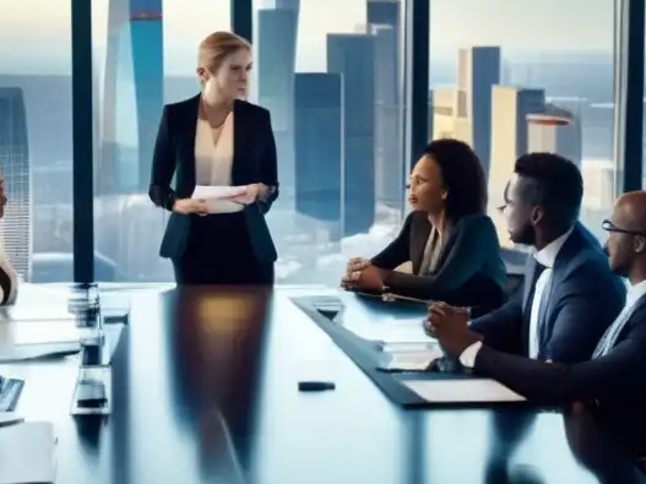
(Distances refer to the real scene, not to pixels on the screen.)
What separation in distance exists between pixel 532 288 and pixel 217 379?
1.15 metres

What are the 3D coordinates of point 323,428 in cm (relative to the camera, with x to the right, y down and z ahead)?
(0, 40, 316)

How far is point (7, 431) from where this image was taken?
3.04 meters

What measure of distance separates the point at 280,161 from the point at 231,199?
101 inches

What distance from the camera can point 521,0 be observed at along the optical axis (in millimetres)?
8037

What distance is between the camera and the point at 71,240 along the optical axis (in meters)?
7.86

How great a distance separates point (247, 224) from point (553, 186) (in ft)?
5.63

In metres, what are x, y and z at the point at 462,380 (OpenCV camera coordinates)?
(0.34, 0.34, 3.59)

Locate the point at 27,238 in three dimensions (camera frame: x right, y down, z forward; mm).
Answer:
(-1619, -19, 7874)

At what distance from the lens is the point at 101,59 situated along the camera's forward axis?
25.5 feet

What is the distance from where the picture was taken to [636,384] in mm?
3466

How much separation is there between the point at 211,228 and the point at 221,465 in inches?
105

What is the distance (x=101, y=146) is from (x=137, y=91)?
36 cm

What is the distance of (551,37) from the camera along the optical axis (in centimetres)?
809

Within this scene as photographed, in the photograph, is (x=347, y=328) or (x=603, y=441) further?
(x=347, y=328)

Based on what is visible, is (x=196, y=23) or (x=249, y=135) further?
(x=196, y=23)

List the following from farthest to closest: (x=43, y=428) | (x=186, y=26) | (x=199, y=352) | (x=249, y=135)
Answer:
(x=186, y=26), (x=249, y=135), (x=199, y=352), (x=43, y=428)

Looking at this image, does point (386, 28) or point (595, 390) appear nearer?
point (595, 390)

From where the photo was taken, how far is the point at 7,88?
25.6ft

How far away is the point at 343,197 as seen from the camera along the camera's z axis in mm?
8026

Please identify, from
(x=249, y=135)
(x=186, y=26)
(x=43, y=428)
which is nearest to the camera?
(x=43, y=428)

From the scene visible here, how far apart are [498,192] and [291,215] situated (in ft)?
3.79

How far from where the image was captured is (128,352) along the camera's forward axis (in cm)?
397
